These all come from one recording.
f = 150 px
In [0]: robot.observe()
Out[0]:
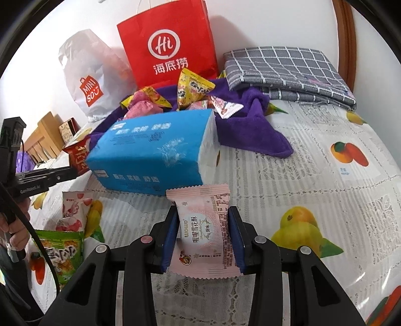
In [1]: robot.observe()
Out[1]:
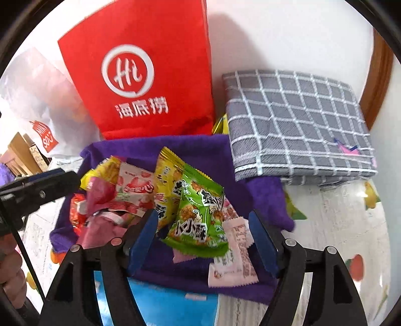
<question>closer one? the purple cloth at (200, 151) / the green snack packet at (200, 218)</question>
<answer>green snack packet</answer>
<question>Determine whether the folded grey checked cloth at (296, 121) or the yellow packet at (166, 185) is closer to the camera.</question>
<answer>yellow packet</answer>
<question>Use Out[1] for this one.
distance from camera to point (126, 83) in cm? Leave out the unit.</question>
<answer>17.6</answer>
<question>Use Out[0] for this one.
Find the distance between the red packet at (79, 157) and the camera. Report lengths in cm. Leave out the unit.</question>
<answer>18.0</answer>
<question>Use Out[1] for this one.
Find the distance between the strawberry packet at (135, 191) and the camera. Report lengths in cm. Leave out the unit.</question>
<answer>19.2</answer>
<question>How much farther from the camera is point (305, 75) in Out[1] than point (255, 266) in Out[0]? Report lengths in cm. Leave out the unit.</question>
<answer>17.1</answer>
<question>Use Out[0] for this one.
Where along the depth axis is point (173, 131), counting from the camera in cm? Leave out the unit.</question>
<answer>14.1</answer>
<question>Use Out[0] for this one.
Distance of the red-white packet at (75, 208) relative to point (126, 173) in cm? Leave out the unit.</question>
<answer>10.2</answer>
